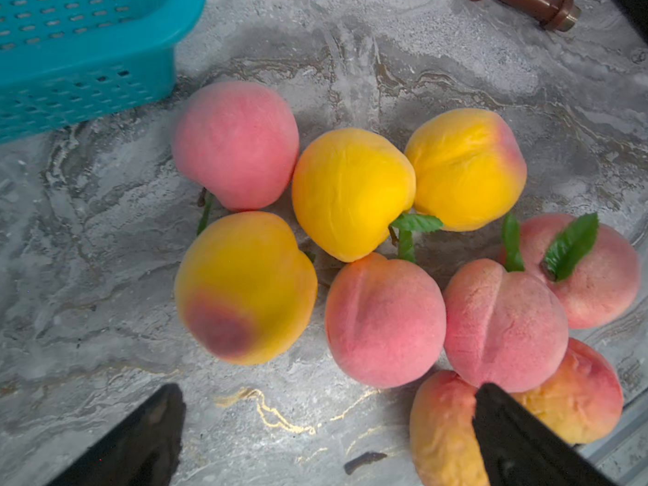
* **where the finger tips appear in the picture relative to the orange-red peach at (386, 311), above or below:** below
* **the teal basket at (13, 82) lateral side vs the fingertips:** left
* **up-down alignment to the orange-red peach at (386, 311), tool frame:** down 29 mm
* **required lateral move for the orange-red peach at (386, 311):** right
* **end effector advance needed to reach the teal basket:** 63 mm
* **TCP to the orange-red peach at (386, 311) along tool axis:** 71 mm
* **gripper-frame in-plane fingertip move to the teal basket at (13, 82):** left 118 mm, up 81 mm
